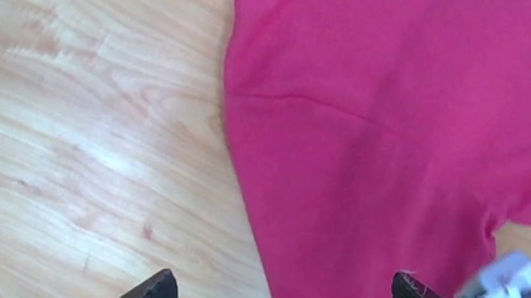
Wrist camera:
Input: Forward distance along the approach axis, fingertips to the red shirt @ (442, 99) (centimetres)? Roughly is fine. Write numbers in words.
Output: Eighteen centimetres.
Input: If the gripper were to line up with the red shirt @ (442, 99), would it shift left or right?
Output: Right.
